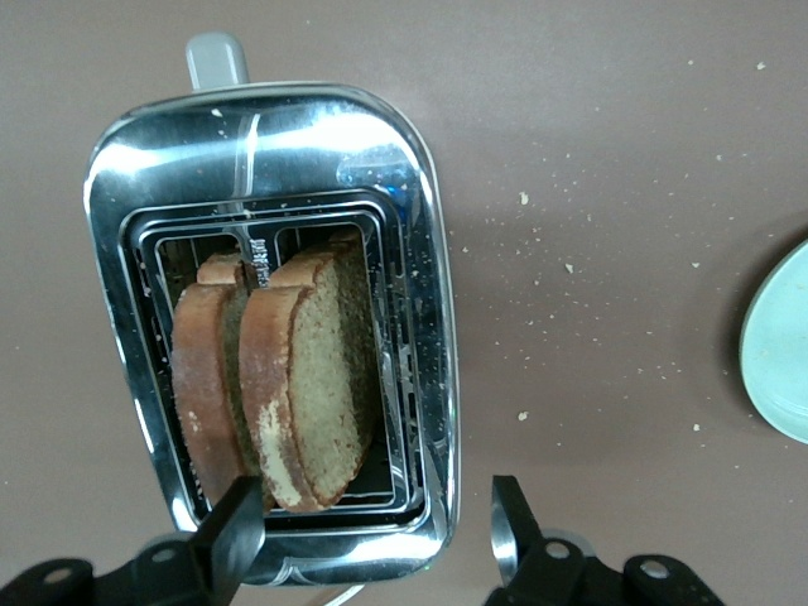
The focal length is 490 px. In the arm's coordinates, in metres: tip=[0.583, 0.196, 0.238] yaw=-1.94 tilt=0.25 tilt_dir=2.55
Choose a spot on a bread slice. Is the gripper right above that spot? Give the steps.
Bread slice: pixel (307, 350)
Going straight down, the gripper lands at: (392, 400)
Offset right in the image ~ -0.030 m
Offset up in the image ~ 0.037 m
Image right, in the arm's axes = (cos(yaw), sin(yaw)) = (cos(-1.94), sin(-1.94)) = (-0.361, -0.933)
Image up, in the arm's axes = (-sin(yaw), cos(yaw)) = (0.933, -0.361)
Move = offset right * image right + offset up * image up = -0.030 * (-0.361, -0.933) + 0.037 * (0.933, -0.361) = (0.045, 0.015) m
Goal = tip + move = (0.583, 0.196) + (0.045, 0.015) = (0.628, 0.211) m
Length of the move = sqrt(0.045**2 + 0.015**2) = 0.047 m
Lined up (within 0.02 m)? 0.047 >= 0.02, so no
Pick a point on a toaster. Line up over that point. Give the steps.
Toaster: pixel (256, 171)
Going straight down, the gripper lands at: (392, 400)
Offset right in the image ~ -0.051 m
Offset up in the image ~ 0.102 m
Image right, in the arm's axes = (cos(yaw), sin(yaw)) = (cos(-1.94), sin(-1.94)) = (-0.361, -0.933)
Image up, in the arm's axes = (-sin(yaw), cos(yaw)) = (0.933, -0.361)
Move = offset right * image right + offset up * image up = -0.051 * (-0.361, -0.933) + 0.102 * (0.933, -0.361) = (0.114, 0.011) m
Goal = tip + move = (0.583, 0.196) + (0.114, 0.011) = (0.697, 0.207) m
Length of the move = sqrt(0.114**2 + 0.011**2) = 0.115 m
Lined up before moving (within 0.02 m)? 0.115 >= 0.02, so no
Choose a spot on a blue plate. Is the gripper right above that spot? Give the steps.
Blue plate: pixel (775, 327)
Going straight down, the gripper lands at: (392, 400)
Offset right in the image ~ 0.292 m
Offset up in the image ~ -0.033 m, after correcting for the viewing angle (in raw pixels, the point is above the landing spot)
Image right, in the arm's axes = (cos(yaw), sin(yaw)) = (cos(-1.94), sin(-1.94)) = (-0.361, -0.933)
Image up, in the arm's axes = (-sin(yaw), cos(yaw)) = (0.933, -0.361)
Move = offset right * image right + offset up * image up = 0.292 * (-0.361, -0.933) + (-0.033) * (0.933, -0.361) = (-0.136, -0.261) m
Goal = tip + move = (0.583, 0.196) + (-0.136, -0.261) = (0.447, -0.065) m
Length of the move = sqrt((-0.136)**2 + (-0.261)**2) = 0.294 m
Lined up (within 0.02 m)? 0.294 >= 0.02, so no
